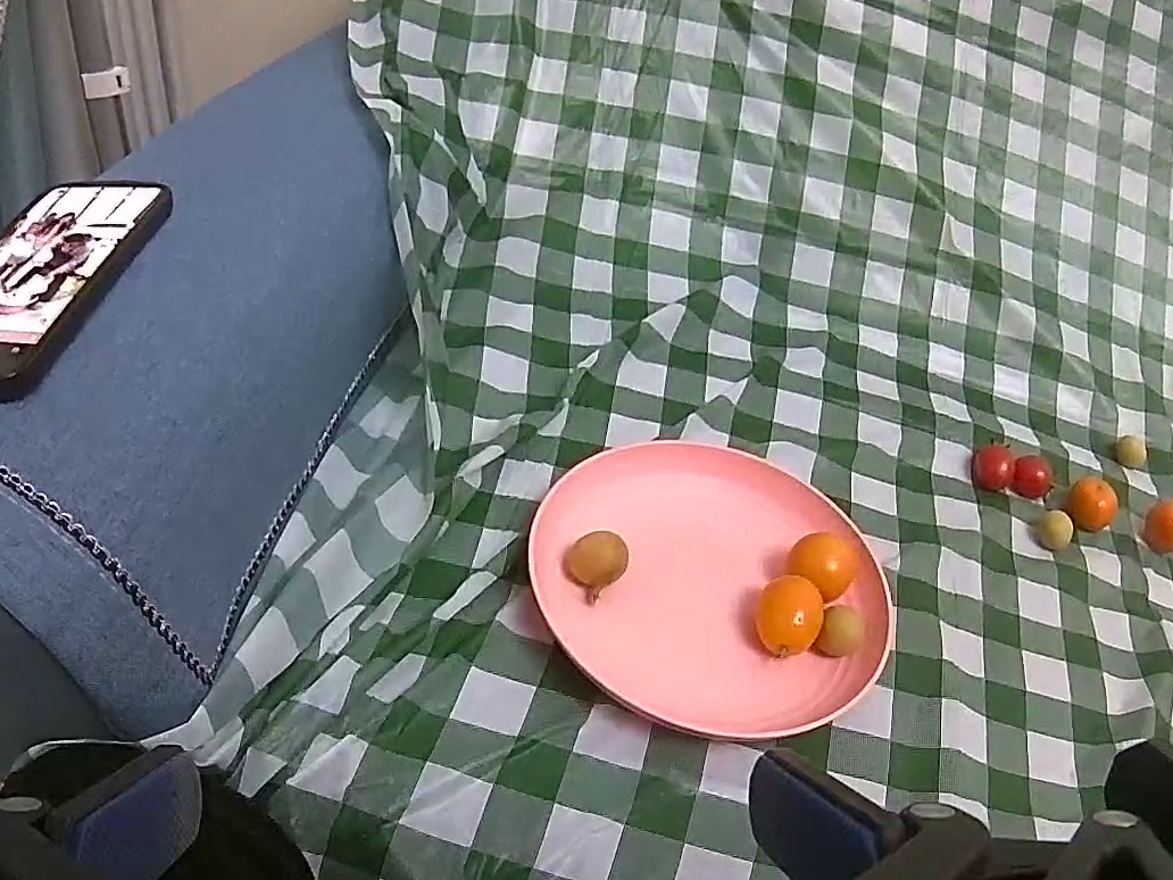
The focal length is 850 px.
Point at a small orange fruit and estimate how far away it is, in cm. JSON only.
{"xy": [789, 614], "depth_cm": 40.2}
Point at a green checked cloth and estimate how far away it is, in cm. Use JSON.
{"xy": [828, 142], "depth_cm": 60.3}
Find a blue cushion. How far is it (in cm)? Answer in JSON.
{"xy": [114, 506], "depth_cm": 29.4}
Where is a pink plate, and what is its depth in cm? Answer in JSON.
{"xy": [707, 522], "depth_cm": 47.4}
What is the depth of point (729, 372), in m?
0.57
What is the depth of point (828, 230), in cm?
62.3
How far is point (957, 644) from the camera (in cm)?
42.8
